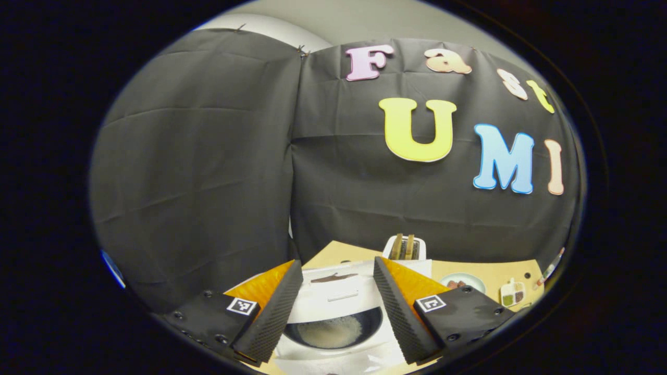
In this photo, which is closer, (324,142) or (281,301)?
(281,301)

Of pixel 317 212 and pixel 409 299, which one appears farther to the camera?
pixel 317 212

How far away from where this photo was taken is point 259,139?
73.3 centimetres

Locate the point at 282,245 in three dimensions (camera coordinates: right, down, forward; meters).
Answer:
(-0.330, 0.408, 0.950)

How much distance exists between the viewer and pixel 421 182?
1.981 ft

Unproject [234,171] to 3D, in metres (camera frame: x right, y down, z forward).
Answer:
(-0.461, -0.089, 0.655)

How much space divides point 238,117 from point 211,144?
19.0 centimetres

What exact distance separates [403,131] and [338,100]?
377 millimetres

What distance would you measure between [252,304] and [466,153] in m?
0.737

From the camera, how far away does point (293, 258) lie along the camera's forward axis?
101.0cm

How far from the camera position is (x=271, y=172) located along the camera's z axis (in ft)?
2.719

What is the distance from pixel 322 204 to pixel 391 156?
1.437ft

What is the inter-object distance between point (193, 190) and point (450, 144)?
104.8 centimetres

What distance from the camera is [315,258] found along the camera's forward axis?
0.679 meters

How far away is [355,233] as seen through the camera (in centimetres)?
78.5

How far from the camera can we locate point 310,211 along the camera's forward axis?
0.903 meters

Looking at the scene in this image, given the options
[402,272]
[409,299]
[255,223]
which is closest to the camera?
[409,299]

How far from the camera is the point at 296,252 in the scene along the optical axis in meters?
1.024

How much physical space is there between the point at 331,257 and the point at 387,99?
0.833 metres

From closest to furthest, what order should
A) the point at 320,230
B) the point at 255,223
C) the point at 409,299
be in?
the point at 409,299, the point at 255,223, the point at 320,230

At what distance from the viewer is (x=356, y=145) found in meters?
0.716

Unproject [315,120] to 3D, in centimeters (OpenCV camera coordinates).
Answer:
(-10.8, -41.0, 81.5)
